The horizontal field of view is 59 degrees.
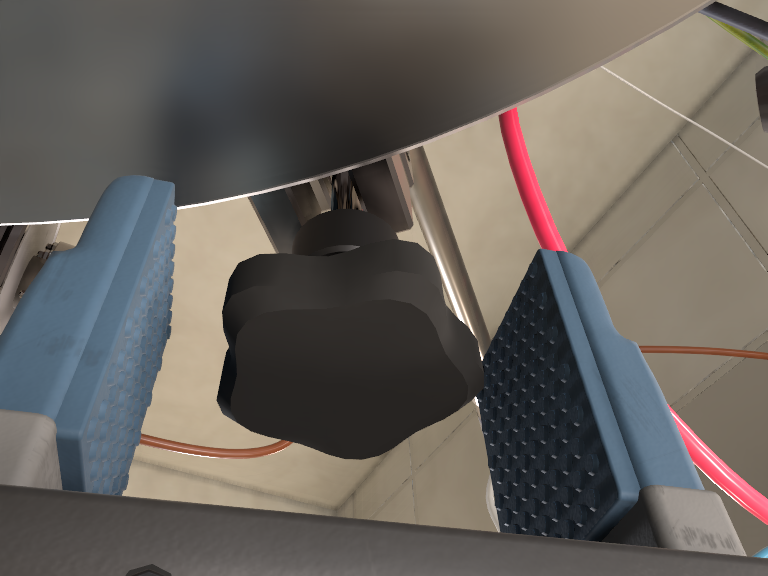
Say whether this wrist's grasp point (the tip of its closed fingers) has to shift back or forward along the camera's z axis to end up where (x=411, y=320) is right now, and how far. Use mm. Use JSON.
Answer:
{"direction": "back", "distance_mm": 27}

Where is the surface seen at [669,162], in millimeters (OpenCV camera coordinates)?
(961, -423, 2265)

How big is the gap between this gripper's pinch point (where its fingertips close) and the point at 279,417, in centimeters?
2.8

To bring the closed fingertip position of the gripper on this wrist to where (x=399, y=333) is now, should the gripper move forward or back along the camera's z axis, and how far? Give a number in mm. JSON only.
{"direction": "back", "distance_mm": 25}

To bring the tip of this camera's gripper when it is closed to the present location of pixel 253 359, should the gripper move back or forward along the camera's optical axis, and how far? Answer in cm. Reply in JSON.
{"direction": "back", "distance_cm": 2.2}

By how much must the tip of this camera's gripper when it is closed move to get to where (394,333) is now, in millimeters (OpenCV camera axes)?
(9, 6, -25)

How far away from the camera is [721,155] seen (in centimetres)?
206.3

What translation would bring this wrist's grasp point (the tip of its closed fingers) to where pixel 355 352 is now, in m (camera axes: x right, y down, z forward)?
(0.003, 0.010, -0.023)

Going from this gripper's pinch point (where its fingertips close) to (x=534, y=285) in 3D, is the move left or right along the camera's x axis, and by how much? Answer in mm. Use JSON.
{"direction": "right", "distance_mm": 35}

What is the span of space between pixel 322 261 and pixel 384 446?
3.9 cm

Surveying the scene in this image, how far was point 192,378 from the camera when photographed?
300.6 cm

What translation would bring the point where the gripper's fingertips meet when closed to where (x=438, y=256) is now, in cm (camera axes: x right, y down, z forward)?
(4.4, -2.2, 32.2)

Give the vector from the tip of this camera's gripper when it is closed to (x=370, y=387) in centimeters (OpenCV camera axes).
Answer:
(0.5, 1.6, -1.7)

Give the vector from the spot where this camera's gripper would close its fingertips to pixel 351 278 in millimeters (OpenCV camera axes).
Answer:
(3, -2, -27)

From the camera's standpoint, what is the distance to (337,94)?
0.118 meters

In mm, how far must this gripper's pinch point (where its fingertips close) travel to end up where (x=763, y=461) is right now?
1241

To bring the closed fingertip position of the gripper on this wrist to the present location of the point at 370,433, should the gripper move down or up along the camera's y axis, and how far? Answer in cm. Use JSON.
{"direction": "down", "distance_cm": 2.6}

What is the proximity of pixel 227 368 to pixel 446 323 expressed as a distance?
39 millimetres

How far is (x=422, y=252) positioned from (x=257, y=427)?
0.044 meters

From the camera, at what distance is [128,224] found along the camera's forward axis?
0.101m
